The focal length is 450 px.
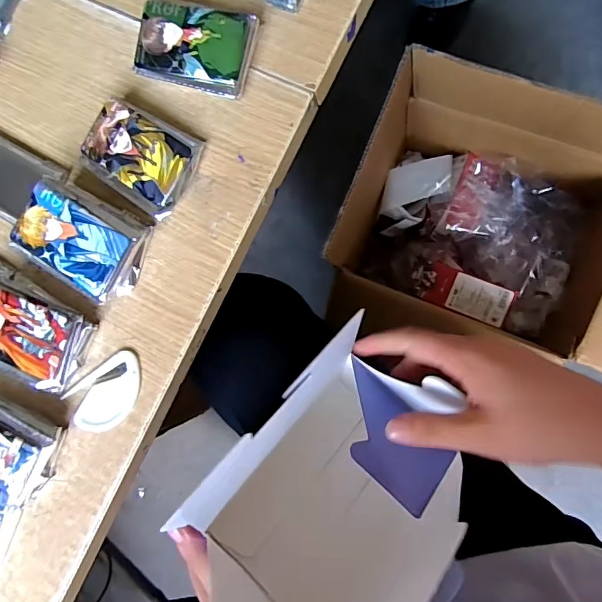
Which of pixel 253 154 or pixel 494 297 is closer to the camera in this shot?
pixel 253 154

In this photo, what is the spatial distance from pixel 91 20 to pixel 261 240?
0.61 m

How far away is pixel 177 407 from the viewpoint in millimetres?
841

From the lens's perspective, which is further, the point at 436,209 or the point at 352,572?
the point at 436,209

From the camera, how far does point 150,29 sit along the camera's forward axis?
0.36 metres

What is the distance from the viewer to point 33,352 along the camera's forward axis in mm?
360

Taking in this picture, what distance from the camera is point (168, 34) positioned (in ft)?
1.17

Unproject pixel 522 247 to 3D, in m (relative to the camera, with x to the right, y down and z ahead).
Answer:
(0.372, -0.091, 0.733)

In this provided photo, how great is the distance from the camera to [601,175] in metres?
0.62

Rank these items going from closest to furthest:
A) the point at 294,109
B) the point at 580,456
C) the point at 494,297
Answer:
the point at 580,456 < the point at 294,109 < the point at 494,297

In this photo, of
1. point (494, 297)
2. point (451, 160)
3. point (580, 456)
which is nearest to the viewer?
point (580, 456)

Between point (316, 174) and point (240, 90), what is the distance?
67.1 centimetres

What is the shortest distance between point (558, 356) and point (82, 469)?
573 mm

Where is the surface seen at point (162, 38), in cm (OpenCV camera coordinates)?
(-10.9, -20.8, 35.7)

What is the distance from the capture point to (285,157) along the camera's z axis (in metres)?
0.36

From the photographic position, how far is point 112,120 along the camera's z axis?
37.1 cm

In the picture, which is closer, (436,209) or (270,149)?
(270,149)

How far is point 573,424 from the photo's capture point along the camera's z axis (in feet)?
0.85

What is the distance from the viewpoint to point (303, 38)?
362 millimetres

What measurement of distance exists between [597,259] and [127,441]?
2.157 ft

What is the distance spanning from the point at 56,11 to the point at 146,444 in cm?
39.3

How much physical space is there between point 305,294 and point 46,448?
0.76 m

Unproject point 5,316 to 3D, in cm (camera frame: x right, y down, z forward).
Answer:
(-22.6, 1.2, 36.1)
